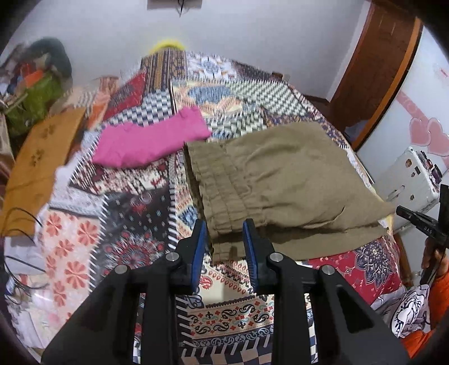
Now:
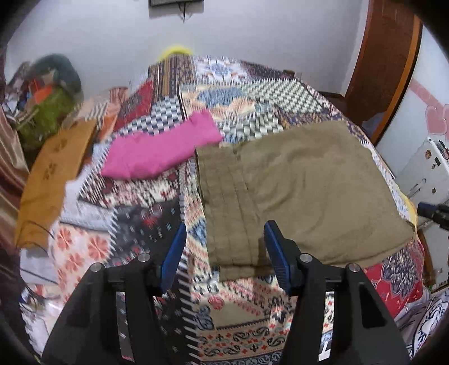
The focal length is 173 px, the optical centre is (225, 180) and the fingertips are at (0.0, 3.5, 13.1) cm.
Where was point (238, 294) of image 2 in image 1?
[225, 274]
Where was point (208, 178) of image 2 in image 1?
[201, 169]
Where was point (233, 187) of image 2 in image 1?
[222, 178]
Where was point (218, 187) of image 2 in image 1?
[210, 177]
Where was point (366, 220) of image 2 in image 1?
[341, 214]
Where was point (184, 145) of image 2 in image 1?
[174, 137]
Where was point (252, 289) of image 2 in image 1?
[237, 269]
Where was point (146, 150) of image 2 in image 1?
[137, 140]
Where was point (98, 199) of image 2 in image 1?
[88, 185]
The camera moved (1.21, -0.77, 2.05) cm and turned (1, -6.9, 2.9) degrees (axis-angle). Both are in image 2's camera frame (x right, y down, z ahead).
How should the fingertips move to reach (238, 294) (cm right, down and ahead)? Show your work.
Match in image 1: (225, 274)
Lens distortion: too large to triangulate
Estimated depth ~ 13.8 cm
Right of the camera ~ 1.2 cm
Down from the camera ~ 10.8 cm
From the fingertips = (right, down, depth) - fingertips = (1.2, 10.8, 13.8) - (0.0, 3.5, 13.1) = (1.2, 7.3, 0.7) cm
Between the fingers? no
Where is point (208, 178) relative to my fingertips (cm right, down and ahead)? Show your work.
Match in image 1: (201, 169)
Lens distortion: too large to triangulate
Estimated depth ~ 20.5 cm
Right of the camera = (x - centre x) * depth / focal length = (208 - 225) * 20.5 / 173 = -2.0 cm
Down from the camera = (y - centre y) * depth / focal length = (178 - 180) * 20.5 / 173 = -0.2 cm
From the fingertips = (right, down, depth) - fingertips = (-2.0, -0.2, 20.5) - (0.0, 3.5, 13.1) = (-2.0, -3.7, 7.4) cm
Between the fingers? no
